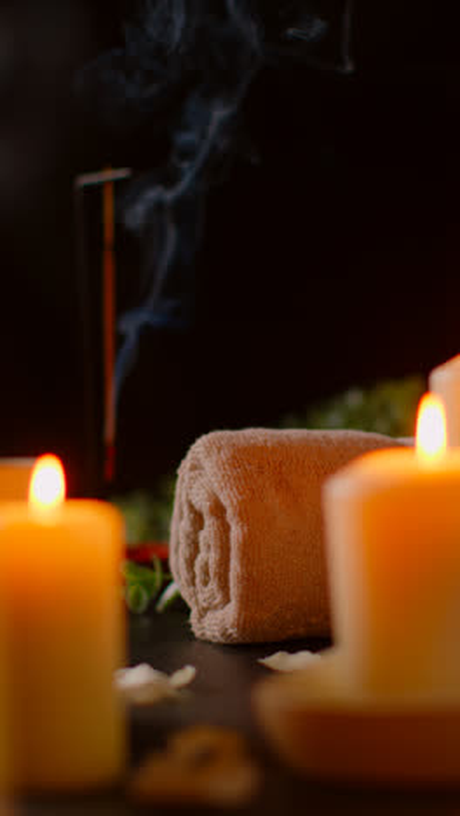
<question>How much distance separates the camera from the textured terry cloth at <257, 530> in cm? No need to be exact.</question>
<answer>77 centimetres</answer>
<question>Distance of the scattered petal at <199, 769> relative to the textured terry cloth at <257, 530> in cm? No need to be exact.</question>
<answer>27 centimetres</answer>
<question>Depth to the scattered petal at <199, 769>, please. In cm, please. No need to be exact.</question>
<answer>50 centimetres</answer>
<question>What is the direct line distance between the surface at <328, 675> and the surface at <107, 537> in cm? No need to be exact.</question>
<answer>9 centimetres</answer>
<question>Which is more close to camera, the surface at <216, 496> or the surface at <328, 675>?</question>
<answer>the surface at <328, 675></answer>
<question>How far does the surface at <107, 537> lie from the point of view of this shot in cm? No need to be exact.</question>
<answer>51 centimetres</answer>
